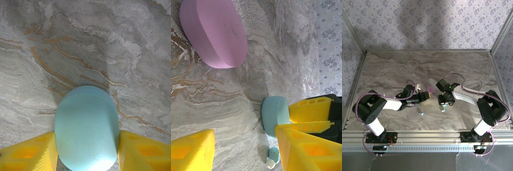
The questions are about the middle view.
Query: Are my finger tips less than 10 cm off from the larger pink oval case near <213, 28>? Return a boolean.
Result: True
